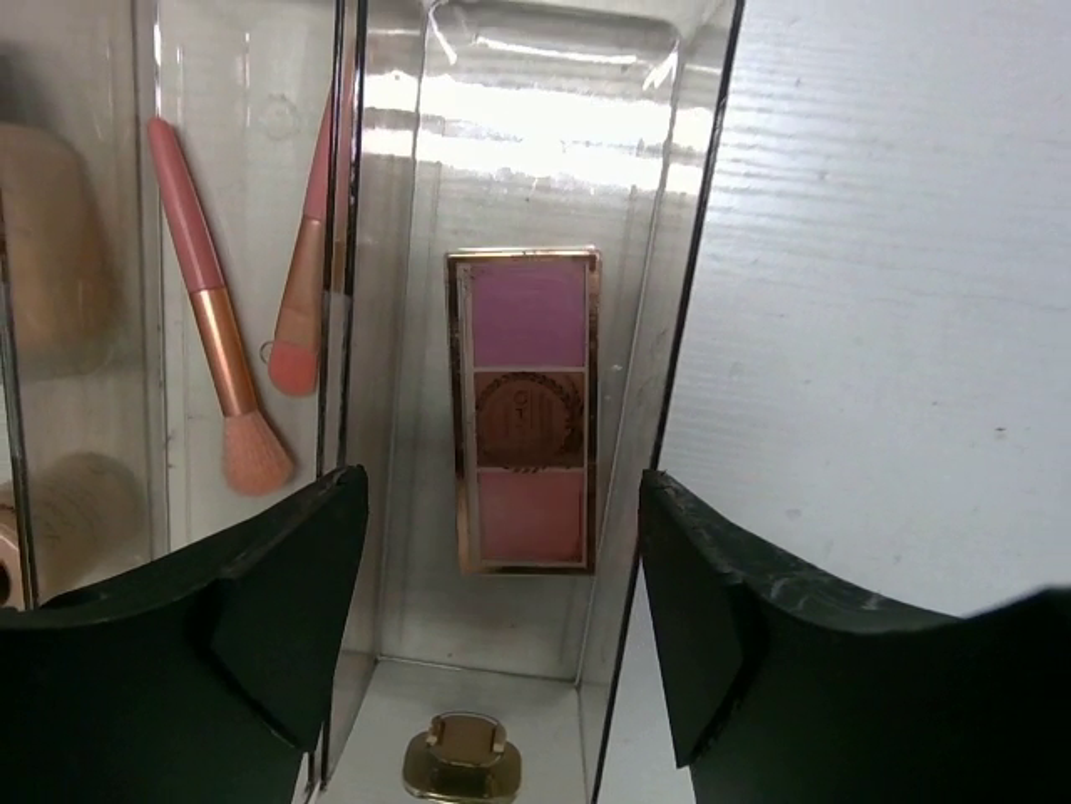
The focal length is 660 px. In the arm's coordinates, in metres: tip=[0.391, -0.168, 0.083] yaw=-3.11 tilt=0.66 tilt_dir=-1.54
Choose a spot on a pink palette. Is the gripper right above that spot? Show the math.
Pink palette: at (524, 411)
Spot straight below the gripper: (507, 417)
Offset right in the image ≈ 0.005 m
Offset up in the image ≈ 0.002 m
Image right, in the arm's axes = (cos(yaw), sin(yaw)) = (cos(-3.11), sin(-3.11)) = (-1.000, -0.032)
Image up, in the arm's axes = (-sin(yaw), cos(yaw)) = (0.032, -1.000)
Move = offset right × image right + offset up × image up = 0.005 × (-1.000, -0.032) + 0.002 × (0.032, -1.000) = (-0.005, -0.002) m
New position = tip + move = (0.391, -0.168) + (-0.005, -0.002) = (0.386, -0.170) m
Distance to move = √((-0.005)² + (-0.002)²) = 0.005 m
Lined up (within 0.02 m)? 0.005 < 0.02, so yes
